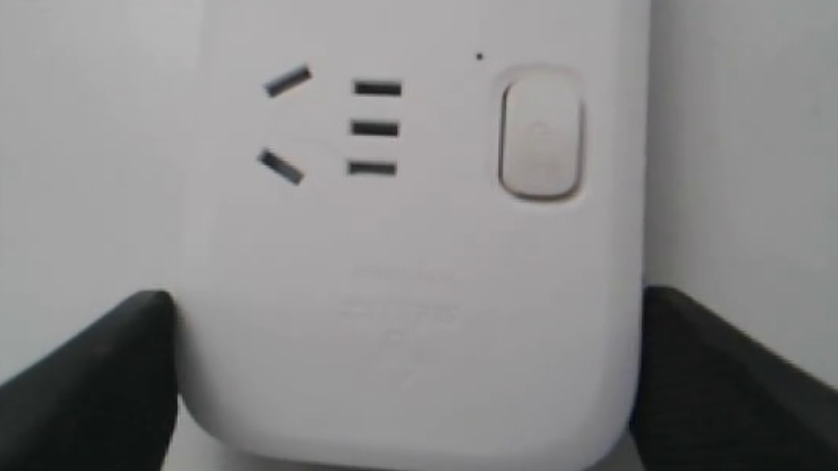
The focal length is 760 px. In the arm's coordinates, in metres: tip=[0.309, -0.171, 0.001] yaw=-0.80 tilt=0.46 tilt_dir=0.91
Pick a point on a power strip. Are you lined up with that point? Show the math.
Power strip: at (410, 287)
Going straight down, the gripper lands at: (409, 376)
Error right in the image ≈ 0.001 m
Error up in the image ≈ 0.013 m
Image right, in the arm's axes = (cos(yaw), sin(yaw)) = (cos(-0.80), sin(-0.80)) = (0.697, -0.717)
Image up, in the arm's axes = (-sin(yaw), cos(yaw)) = (0.717, 0.697)
Move = error right × image right + error up × image up = 0.001 × (0.697, -0.717) + 0.013 × (0.717, 0.697) = (0.010, 0.008) m
New position = tip + move = (0.309, -0.171) + (0.010, 0.008) = (0.319, -0.163) m
Length of the move = √(0.010² + 0.008²) = 0.013 m
Lined up (within 0.02 m)? 0.013 < 0.02, so yes
